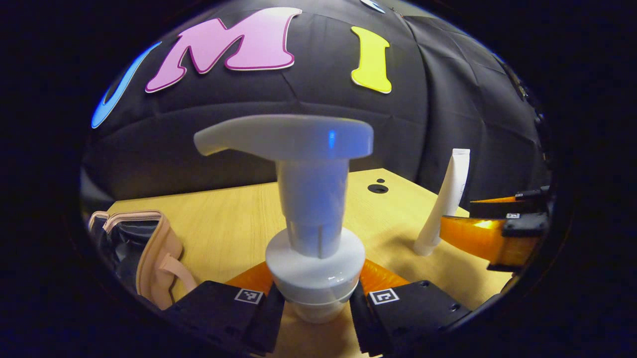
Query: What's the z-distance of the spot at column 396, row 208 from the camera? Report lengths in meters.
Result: approximately 0.312 meters
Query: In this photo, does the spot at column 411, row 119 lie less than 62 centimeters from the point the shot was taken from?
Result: yep
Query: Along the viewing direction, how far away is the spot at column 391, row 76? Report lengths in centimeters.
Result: approximately 36.4 centimeters
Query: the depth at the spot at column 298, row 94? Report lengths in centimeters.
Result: approximately 31.0 centimeters
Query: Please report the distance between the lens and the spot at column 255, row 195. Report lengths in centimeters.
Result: approximately 35.3 centimeters
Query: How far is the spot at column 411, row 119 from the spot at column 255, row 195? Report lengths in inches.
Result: approximately 22.2 inches
